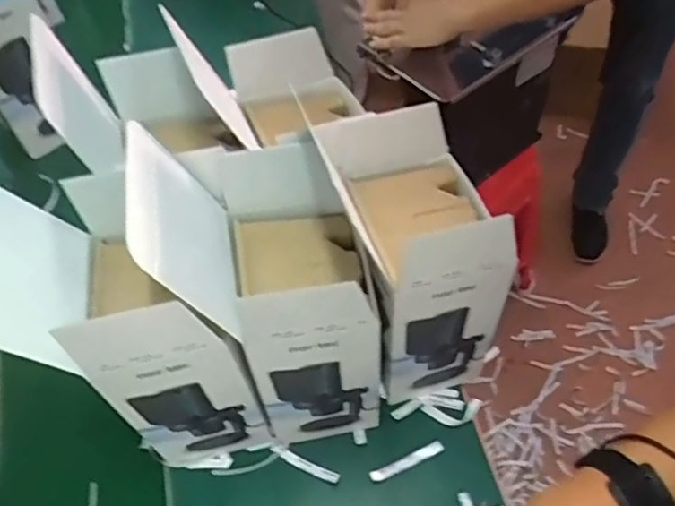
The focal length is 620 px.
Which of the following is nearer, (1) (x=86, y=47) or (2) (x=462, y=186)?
(2) (x=462, y=186)

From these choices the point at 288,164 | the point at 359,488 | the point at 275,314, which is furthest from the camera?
the point at 359,488

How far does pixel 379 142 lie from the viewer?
58.4cm

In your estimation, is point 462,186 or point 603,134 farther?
point 603,134

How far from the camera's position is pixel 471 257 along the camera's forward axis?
52.0cm

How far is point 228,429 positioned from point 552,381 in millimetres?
1093

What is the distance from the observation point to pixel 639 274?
165.3cm

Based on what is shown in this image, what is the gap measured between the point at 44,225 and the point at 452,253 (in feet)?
1.126

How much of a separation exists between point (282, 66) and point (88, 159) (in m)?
0.223

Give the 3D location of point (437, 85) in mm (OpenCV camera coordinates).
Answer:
(168, -276, 1038)

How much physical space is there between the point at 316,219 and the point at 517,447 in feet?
3.480

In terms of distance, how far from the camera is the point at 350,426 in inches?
26.98

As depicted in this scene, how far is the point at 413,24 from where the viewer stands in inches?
40.39

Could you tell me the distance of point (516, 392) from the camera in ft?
4.937

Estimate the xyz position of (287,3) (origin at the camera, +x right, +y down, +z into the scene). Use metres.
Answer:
(-0.096, -0.488, 1.258)

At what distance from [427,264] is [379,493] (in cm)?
28.6

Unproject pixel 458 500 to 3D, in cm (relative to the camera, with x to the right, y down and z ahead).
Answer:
(13.0, 26.5, 64.4)

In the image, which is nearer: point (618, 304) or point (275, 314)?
point (275, 314)

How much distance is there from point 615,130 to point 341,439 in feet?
3.730

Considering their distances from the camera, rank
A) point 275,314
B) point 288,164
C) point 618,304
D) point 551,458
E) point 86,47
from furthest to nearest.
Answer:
point 618,304, point 551,458, point 86,47, point 288,164, point 275,314

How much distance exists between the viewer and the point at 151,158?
488 mm

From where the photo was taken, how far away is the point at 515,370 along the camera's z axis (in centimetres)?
153.2

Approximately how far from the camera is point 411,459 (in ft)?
2.205
